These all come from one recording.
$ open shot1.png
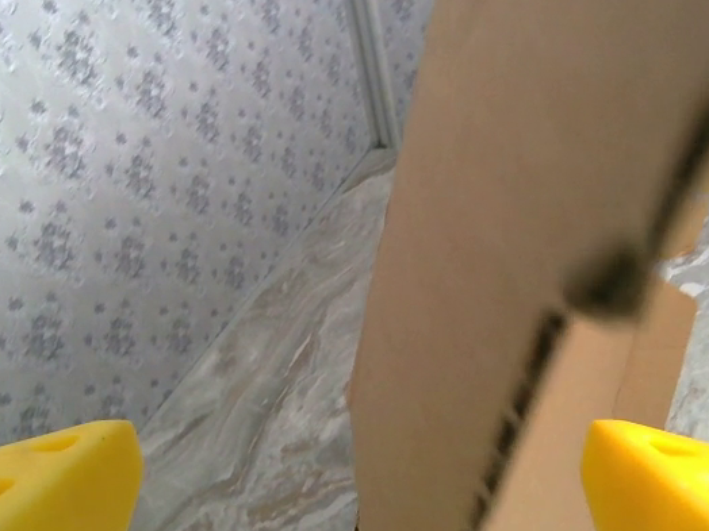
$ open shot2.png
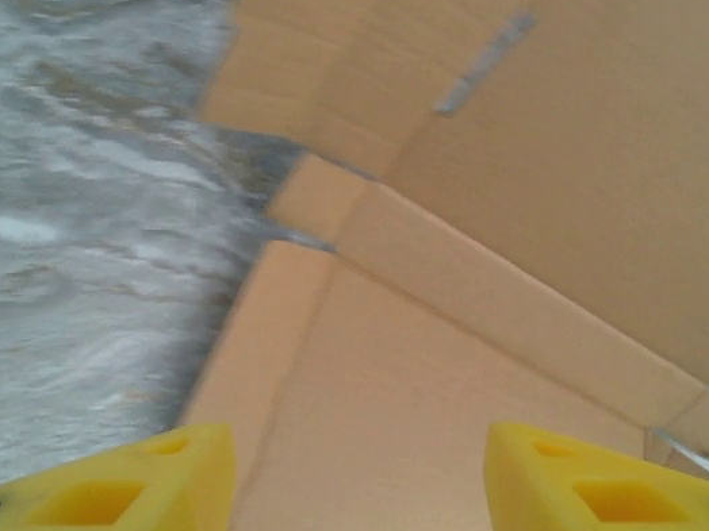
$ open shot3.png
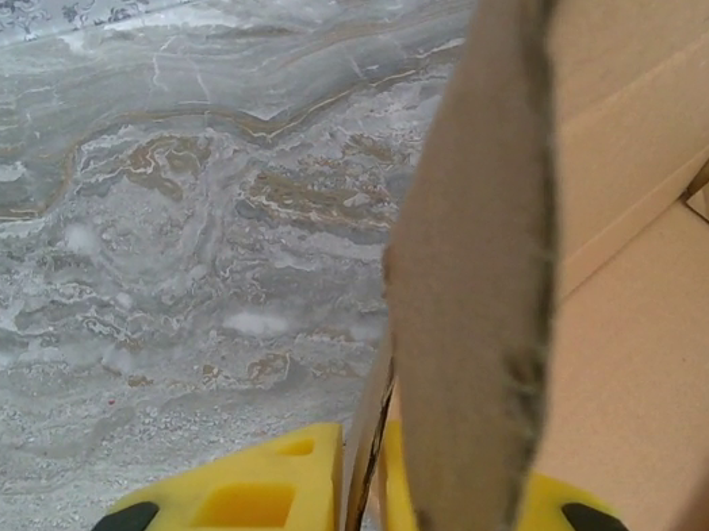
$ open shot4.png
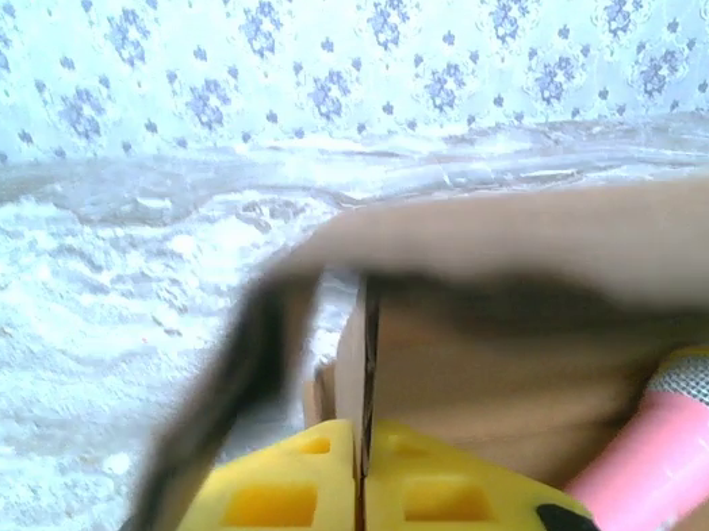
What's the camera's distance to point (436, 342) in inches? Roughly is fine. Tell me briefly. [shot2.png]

Close to 13in.

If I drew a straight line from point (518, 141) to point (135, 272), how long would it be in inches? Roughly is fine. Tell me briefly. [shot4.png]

roughly 14in

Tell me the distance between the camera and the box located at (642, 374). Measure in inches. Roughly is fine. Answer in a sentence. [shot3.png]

The box located at (642, 374) sits about 11in away.

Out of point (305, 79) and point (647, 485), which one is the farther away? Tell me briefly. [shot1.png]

point (305, 79)

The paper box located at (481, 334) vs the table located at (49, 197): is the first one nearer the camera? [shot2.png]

No.

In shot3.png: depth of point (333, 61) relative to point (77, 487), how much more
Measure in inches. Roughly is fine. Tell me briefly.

Close to 5in.

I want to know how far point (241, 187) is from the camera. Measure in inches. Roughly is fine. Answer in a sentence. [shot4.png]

Its depth is about 17in.

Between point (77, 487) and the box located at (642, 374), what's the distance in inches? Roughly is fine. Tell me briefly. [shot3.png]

11in or so.

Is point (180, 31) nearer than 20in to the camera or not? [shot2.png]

Yes.

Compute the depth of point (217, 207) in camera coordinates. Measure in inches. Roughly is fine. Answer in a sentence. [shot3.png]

It's 12in away.

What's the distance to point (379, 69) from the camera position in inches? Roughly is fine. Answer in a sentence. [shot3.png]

I'd estimate 15in.

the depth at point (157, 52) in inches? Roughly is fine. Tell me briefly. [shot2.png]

Maybe 12in.

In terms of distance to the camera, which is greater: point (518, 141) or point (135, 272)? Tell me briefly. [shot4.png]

Point (518, 141), I'd say.

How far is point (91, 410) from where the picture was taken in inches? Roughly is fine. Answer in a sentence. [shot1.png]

The depth is 22in.

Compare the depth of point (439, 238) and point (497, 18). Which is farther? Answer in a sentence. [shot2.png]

I think point (439, 238).

